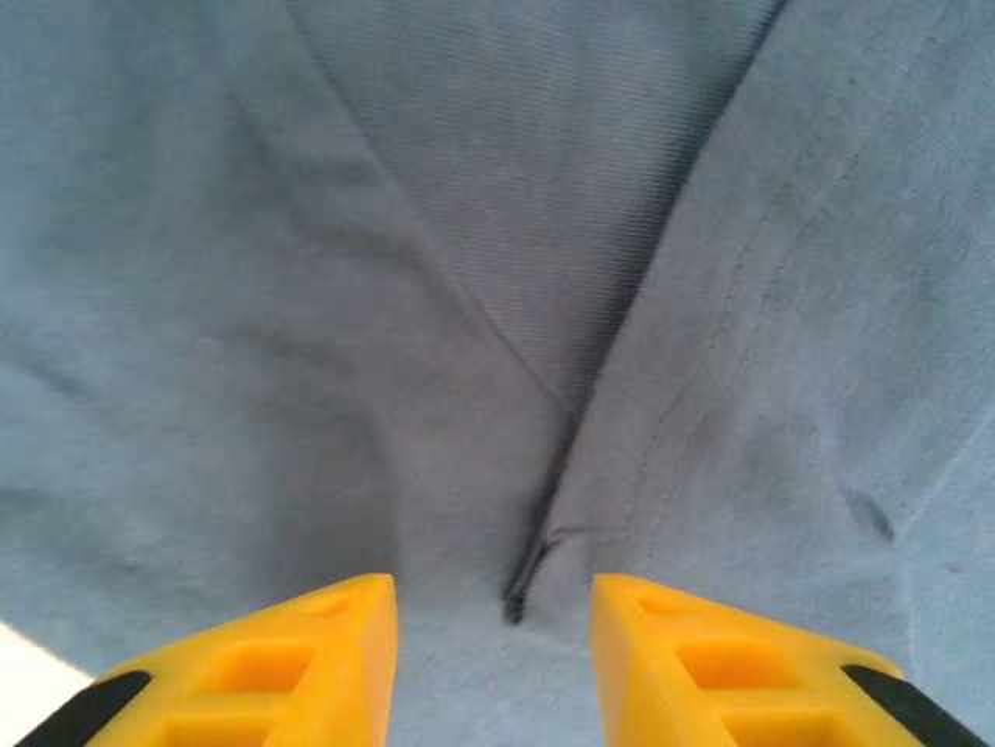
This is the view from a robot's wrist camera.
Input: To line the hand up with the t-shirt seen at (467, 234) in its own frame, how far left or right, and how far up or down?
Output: left: 0.004 m, up: 0.052 m
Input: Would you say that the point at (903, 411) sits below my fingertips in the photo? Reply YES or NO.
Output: NO
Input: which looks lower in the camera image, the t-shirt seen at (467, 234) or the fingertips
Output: the fingertips
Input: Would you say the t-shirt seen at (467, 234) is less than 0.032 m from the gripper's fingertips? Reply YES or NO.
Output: NO
